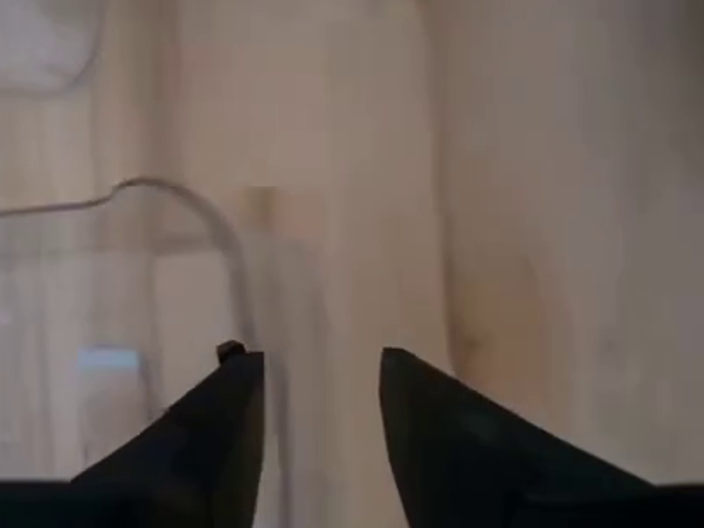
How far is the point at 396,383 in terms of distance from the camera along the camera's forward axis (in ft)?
0.314

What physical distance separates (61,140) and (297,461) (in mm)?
201

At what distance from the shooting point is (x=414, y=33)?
24.1 cm

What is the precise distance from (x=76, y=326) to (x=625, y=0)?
0.281m

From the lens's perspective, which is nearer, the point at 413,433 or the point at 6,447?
the point at 413,433

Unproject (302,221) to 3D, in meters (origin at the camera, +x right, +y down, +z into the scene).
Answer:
(-0.023, -0.019, 0.250)

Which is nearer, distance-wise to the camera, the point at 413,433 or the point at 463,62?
the point at 413,433

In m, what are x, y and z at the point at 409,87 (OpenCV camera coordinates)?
(0.023, -0.074, 0.242)

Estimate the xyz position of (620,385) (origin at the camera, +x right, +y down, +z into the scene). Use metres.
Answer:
(0.101, 0.046, 0.224)

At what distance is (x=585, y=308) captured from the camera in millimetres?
227

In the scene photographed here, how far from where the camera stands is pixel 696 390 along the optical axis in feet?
0.718

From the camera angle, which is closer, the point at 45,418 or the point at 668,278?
the point at 668,278

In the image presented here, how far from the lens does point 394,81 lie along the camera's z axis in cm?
24.3

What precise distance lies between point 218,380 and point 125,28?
24.7 cm

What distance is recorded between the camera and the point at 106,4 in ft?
0.894

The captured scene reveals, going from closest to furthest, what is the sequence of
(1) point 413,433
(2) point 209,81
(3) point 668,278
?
(1) point 413,433
(3) point 668,278
(2) point 209,81

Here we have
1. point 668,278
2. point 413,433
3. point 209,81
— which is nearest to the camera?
point 413,433

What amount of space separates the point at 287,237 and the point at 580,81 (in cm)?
13.2

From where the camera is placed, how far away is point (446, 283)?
0.237 metres

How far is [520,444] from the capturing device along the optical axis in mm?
71

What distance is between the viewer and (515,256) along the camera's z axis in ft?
0.761

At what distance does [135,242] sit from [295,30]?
0.412 feet

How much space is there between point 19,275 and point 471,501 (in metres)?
0.286
